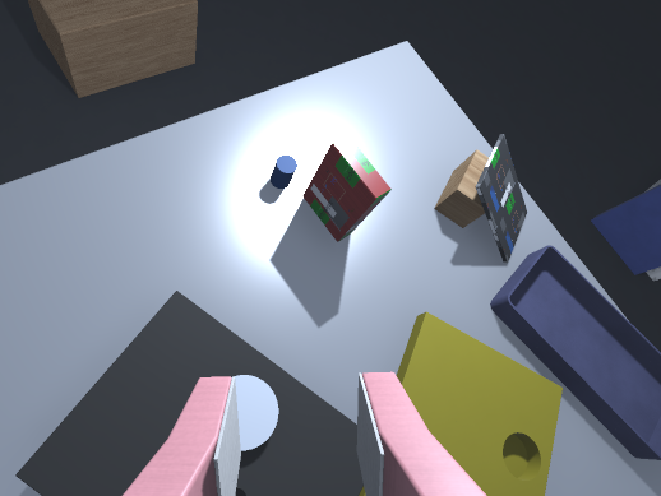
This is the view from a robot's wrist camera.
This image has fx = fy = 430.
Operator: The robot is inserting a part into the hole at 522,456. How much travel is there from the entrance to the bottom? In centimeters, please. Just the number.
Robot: 1.6
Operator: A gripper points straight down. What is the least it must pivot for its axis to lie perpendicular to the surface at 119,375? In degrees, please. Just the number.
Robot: 0
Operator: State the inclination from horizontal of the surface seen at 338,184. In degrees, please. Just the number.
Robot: 90
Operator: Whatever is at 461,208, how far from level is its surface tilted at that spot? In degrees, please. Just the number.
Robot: 90
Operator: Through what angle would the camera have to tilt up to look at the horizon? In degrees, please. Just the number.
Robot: 61
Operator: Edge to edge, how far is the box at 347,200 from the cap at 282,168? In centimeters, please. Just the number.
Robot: 1.8
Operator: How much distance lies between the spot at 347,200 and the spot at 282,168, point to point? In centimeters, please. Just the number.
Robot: 7.4
